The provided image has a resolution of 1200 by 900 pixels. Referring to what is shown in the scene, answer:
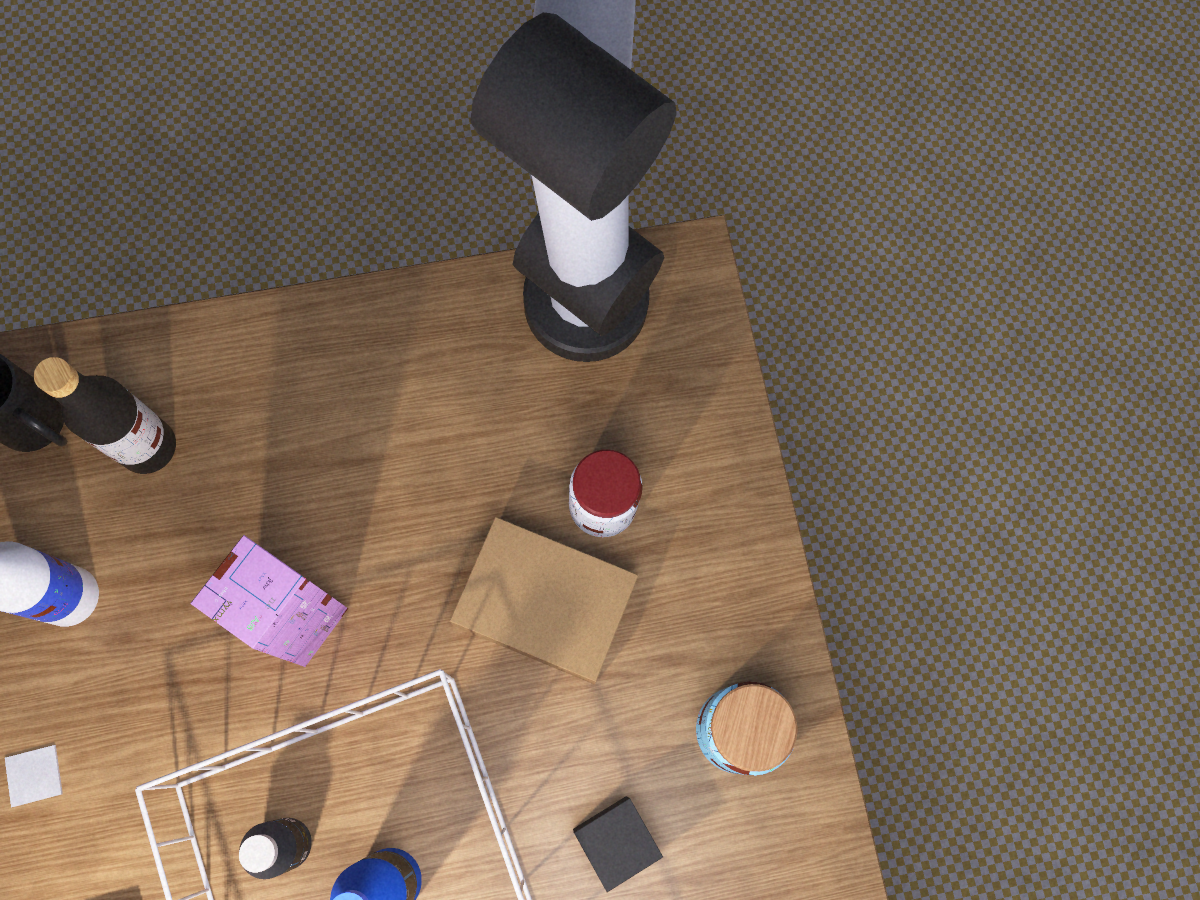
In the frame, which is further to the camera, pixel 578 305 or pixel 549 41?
pixel 578 305

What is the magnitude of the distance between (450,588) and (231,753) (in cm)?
26.3

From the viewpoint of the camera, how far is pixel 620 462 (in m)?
1.100

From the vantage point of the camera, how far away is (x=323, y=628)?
1.116 meters

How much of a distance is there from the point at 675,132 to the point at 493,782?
1.428m

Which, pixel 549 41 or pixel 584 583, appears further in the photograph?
pixel 584 583

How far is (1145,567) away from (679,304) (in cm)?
119.7

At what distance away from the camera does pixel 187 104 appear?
7.110 feet

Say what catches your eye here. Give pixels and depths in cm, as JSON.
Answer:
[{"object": "bottle", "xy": [274, 847], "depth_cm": 99.7}, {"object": "mug", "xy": [27, 411], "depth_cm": 112.0}]

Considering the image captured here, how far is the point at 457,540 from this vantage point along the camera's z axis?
3.873 feet

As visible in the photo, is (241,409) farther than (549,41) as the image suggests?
Yes

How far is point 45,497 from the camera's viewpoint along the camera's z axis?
117.6cm

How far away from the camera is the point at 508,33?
87.80 inches

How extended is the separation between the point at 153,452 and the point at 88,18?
1438 millimetres

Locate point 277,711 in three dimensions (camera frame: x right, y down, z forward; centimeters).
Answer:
(-31.3, 25.4, 113.2)

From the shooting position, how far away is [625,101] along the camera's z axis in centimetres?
79.0

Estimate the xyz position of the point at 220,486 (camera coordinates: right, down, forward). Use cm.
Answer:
(-38.6, 3.7, 118.6)

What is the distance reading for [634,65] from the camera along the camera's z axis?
222.3 cm
